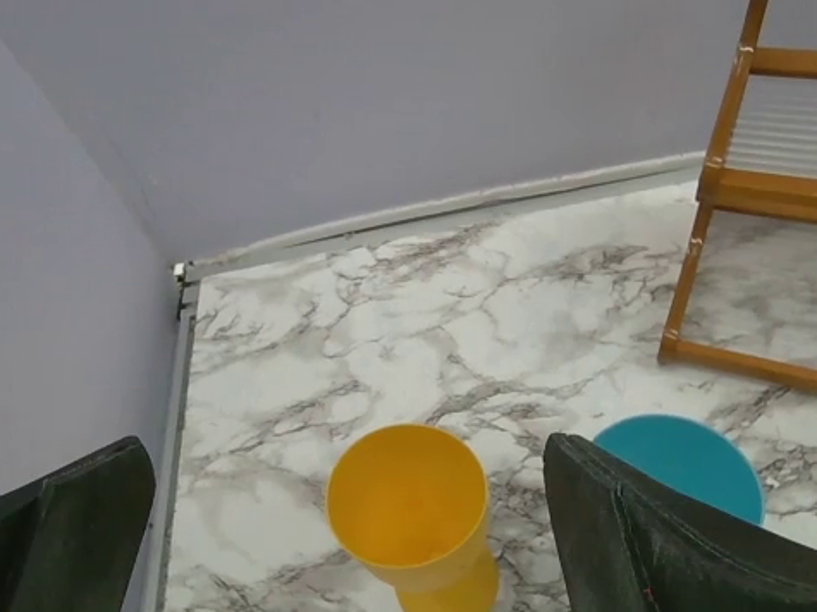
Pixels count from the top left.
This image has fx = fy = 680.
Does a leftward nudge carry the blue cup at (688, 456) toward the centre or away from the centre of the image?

toward the centre

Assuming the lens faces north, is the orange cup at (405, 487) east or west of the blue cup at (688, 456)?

west

